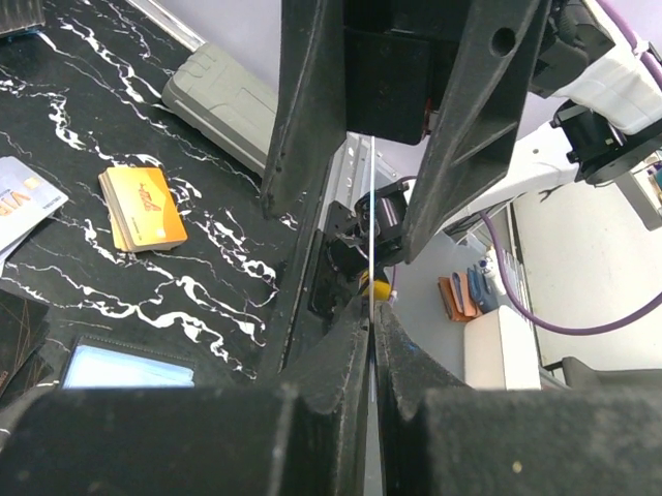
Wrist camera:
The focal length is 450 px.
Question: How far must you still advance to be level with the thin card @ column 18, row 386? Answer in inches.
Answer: 1.9

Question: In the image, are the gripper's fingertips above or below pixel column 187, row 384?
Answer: above

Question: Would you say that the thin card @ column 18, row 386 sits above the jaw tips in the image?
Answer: no

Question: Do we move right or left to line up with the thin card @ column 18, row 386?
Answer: left

